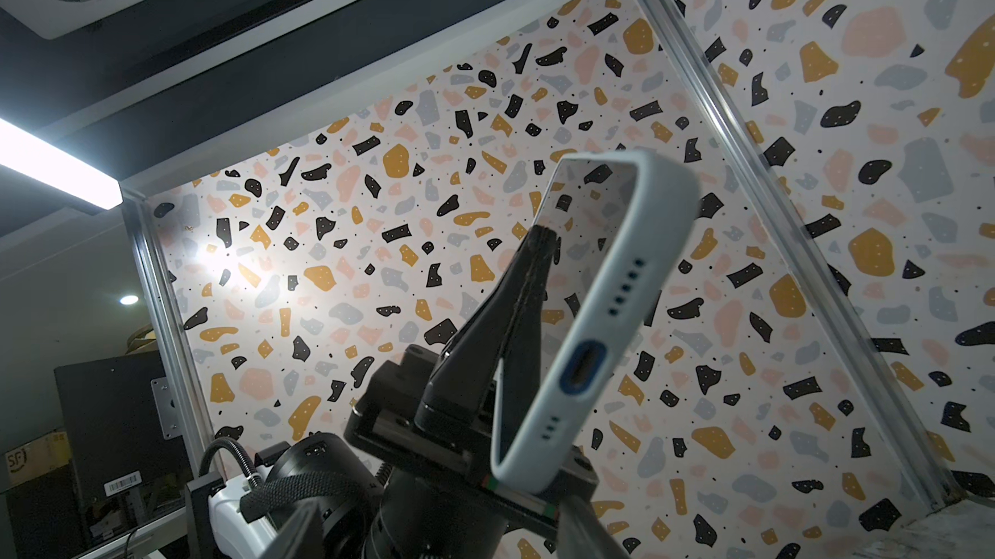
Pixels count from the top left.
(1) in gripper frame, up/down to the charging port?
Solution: Just 4.9 centimetres up.
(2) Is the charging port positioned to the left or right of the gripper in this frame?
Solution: Right, that's it.
